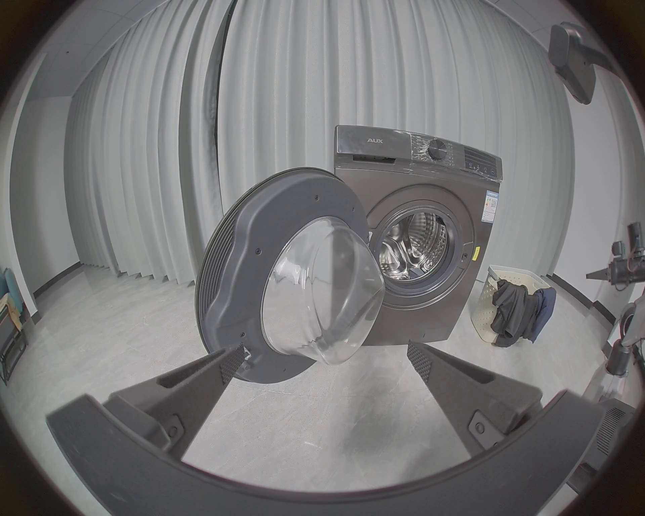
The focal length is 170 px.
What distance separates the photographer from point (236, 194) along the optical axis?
0.982 m

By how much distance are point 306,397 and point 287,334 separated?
0.469 metres

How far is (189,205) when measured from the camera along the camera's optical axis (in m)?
0.901

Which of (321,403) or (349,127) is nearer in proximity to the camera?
(349,127)

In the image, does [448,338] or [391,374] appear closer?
[391,374]

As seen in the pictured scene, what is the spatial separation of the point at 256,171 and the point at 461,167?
983 mm

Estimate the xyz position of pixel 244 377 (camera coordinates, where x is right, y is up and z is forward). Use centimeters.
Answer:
(-12.7, -19.5, 23.4)

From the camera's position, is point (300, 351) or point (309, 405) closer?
point (300, 351)

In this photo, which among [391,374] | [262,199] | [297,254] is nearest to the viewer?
[262,199]

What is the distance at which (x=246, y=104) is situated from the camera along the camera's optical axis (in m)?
0.747

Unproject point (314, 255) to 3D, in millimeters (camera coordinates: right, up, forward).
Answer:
(-11, 3, 257)

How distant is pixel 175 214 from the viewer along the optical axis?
0.851 m

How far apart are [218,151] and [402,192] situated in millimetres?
1027

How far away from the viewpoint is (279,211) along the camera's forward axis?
0.721ft

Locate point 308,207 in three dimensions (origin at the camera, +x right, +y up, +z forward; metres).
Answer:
(-0.022, 0.076, 0.261)

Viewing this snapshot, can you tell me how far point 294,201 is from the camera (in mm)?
236

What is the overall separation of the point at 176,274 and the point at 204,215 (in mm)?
463

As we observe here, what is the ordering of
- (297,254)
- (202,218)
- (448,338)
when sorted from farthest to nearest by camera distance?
(202,218)
(448,338)
(297,254)

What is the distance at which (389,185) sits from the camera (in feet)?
1.514

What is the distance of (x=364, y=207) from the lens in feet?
1.621

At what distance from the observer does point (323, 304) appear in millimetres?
252

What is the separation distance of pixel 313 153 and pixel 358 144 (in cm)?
57.6

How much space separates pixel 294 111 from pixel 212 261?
3.317ft
